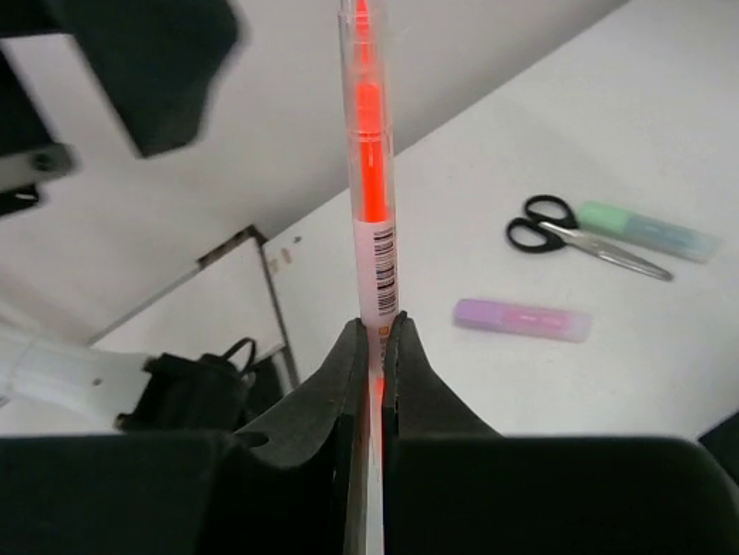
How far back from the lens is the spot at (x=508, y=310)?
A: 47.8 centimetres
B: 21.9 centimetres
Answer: A
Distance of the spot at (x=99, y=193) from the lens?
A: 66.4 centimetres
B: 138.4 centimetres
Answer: A
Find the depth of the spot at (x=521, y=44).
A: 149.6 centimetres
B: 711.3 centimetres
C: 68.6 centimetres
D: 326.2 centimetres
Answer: C
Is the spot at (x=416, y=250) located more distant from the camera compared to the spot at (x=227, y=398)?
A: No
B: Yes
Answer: B
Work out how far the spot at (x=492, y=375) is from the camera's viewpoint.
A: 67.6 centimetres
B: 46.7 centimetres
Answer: B
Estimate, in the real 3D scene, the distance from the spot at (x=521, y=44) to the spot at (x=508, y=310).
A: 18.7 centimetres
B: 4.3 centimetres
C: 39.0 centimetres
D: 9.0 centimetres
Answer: C
